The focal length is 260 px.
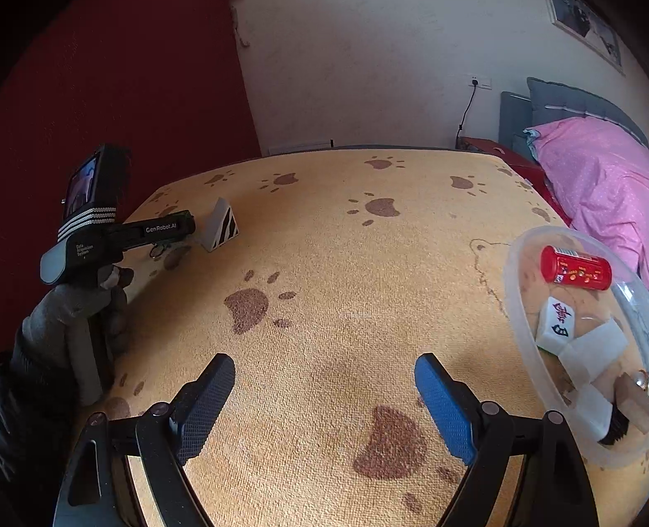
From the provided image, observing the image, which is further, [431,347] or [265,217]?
[265,217]

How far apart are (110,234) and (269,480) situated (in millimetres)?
199

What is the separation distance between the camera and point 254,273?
223 millimetres

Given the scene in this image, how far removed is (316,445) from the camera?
114 millimetres

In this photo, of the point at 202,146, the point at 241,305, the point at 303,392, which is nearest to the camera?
the point at 303,392

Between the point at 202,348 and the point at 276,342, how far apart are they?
0.201ft

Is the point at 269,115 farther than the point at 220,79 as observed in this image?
Yes

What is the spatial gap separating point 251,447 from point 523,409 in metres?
0.168

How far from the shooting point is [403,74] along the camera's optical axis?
111.0 cm

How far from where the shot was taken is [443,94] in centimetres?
114.2

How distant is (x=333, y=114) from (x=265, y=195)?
126.1cm

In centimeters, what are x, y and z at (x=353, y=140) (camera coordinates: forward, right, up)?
(141.2, 16.9, 74.7)

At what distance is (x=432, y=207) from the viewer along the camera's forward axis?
268mm

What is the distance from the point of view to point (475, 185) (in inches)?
12.03

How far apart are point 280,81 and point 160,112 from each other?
0.907m

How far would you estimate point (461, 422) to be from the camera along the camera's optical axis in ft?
0.198

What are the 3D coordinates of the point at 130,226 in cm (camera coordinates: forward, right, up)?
(15.8, -15.2, 3.3)

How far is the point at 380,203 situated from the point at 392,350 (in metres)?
0.182

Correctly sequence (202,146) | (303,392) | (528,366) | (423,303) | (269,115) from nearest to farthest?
(528,366), (303,392), (423,303), (202,146), (269,115)

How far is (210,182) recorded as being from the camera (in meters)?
0.435

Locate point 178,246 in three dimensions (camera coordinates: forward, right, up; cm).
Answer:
(28.3, -18.2, 2.4)

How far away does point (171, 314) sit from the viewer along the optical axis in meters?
0.201

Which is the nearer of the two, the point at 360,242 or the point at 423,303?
the point at 423,303
